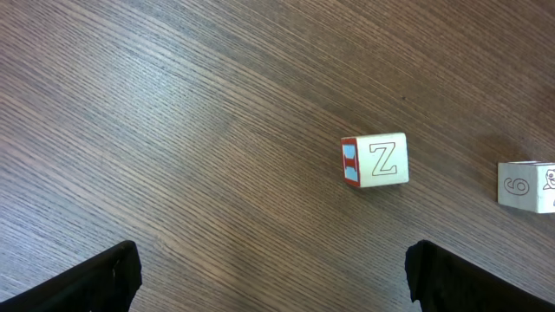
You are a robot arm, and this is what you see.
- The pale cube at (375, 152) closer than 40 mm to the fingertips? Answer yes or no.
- No
